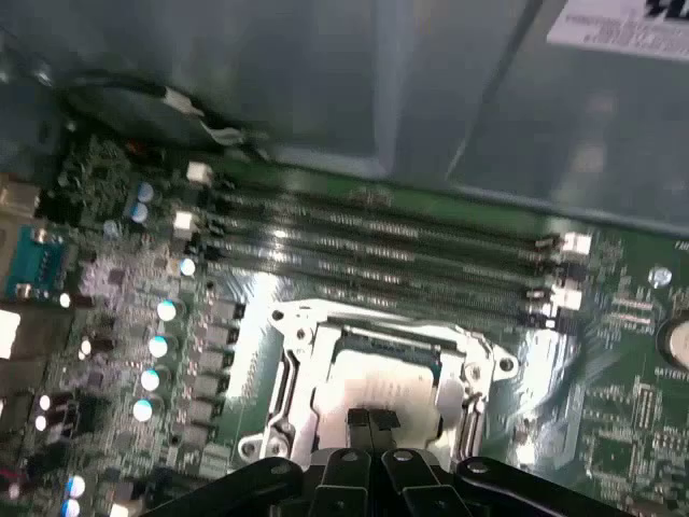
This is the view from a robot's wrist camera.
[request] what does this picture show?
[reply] a black gripper reaching over a green circuit board with a processor in a metal socket frame and a row of long dark memory slots, next to a grey metal panel.
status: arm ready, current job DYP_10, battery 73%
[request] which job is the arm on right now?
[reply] it's on job DYP_10.
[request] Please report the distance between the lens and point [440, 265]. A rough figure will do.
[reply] About 183 mm.
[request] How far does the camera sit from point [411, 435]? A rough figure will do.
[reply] Looks like 165 mm.
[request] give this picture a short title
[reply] gripper over a motherboard
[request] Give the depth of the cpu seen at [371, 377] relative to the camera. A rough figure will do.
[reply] Roughly 171 mm.
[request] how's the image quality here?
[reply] it's a bit soft and blurry, with bright glare on some of the shiny parts.
